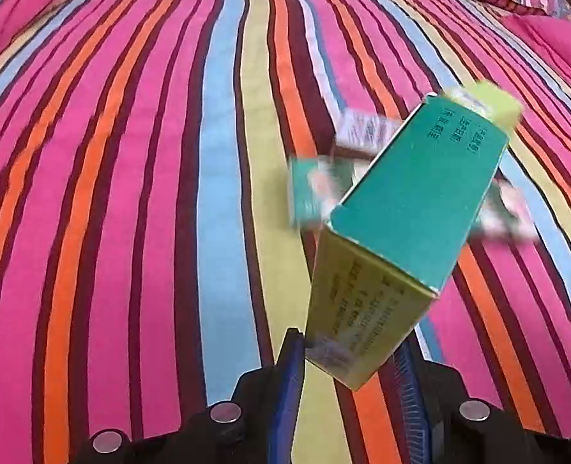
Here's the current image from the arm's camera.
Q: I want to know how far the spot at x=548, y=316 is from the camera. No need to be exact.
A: 0.23 m
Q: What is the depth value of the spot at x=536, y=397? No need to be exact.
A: 0.19 m
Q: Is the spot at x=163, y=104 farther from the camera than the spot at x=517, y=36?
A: Nope
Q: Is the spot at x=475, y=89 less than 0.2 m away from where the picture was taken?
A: Nope
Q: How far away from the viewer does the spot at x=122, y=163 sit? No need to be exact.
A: 0.28 m
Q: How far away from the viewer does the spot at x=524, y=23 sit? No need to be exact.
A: 0.66 m
